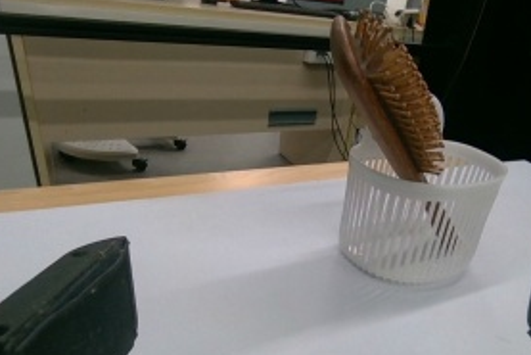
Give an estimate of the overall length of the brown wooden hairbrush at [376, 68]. 11.0 cm.
